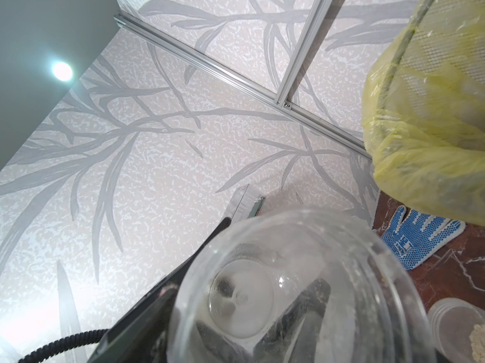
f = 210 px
(1) Lateral offset, tool tip to the thin crinkled plastic bag at (x=467, y=94)?
Solution: Roughly 211 mm right.
(2) In the camera on the hand, the thin crinkled plastic bag at (x=467, y=94) is how much up or down from the gripper center line?
Solution: Looks like 64 mm up.
(3) How far ahead along the tool axis is the thin crinkled plastic bag at (x=467, y=94) from the TCP?
Solution: 175 mm forward.
